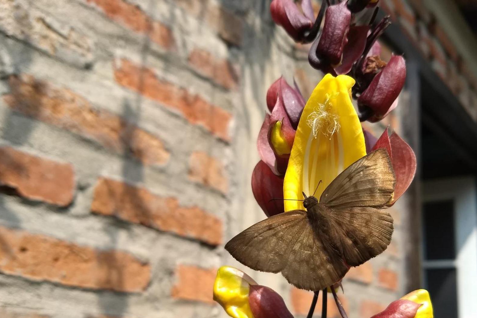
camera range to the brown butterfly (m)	0.186
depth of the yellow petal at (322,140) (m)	0.208
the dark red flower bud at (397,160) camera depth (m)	0.207
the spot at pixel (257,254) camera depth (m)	0.184
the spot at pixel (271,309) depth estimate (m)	0.199
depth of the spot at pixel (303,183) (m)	0.208
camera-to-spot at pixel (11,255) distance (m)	0.304
